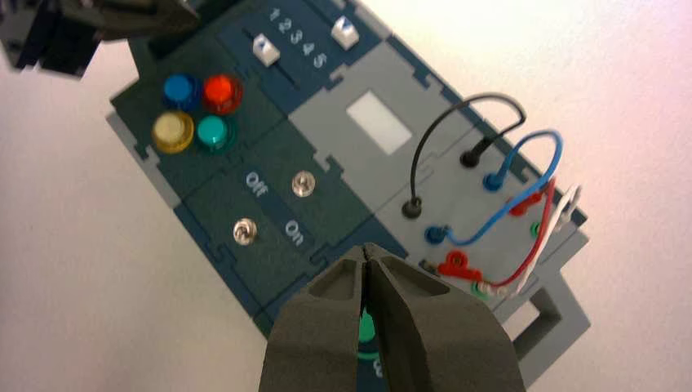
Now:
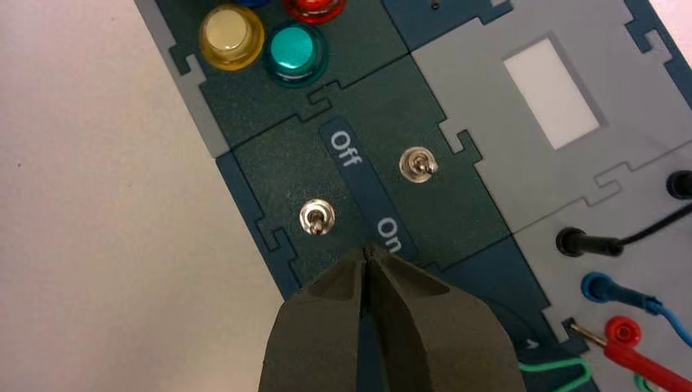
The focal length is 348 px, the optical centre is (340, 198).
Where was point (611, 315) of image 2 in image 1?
[447, 251]
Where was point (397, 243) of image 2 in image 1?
[300, 237]
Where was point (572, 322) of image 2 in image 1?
[424, 262]
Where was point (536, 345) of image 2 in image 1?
hidden
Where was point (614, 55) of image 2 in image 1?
[410, 92]
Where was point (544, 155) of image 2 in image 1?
[383, 160]
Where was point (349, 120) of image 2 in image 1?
[256, 165]
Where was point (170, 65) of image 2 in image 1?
[136, 157]
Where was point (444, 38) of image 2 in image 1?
[306, 104]
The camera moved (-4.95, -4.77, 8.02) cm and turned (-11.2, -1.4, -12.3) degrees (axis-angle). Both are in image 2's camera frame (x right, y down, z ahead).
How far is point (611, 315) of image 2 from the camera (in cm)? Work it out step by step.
In image 1: (447, 251)
Lens distortion: small
Corrected for the turn = (447, 251) rotated by (11.2, 1.4, 12.3) degrees = (448, 205)
Parallax in x = 448 − 611 = -163 px
Pixels from centre = 448 − 340 = 108 px
Depth = (focal length × move right − pixels from centre × move ahead) ÷ parallax = (348 × (-4.95) − 108 × 8.02) ÷ (-163) = (-1722.6 − 866.16) ÷ (-163) = -2588.76 ÷ (-163) = 15.9 cm
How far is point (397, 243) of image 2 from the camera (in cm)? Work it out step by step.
In image 1: (300, 237)
Lens distortion: small
Corrected for the turn = (300, 237) rotated by (11.2, 1.4, 12.3) degrees = (308, 161)
Parallax in x = 308 − 397 = -89 px
Pixels from centre = 308 − 340 = -32 px
Depth = (focal length × move right − pixels from centre × move ahead) ÷ parallax = (348 × (-4.95) − (-32) × 8.02) ÷ (-89) = (-1722.6 − (-256.64)) ÷ (-89) = -1465.96 ÷ (-89) = 16.5 cm
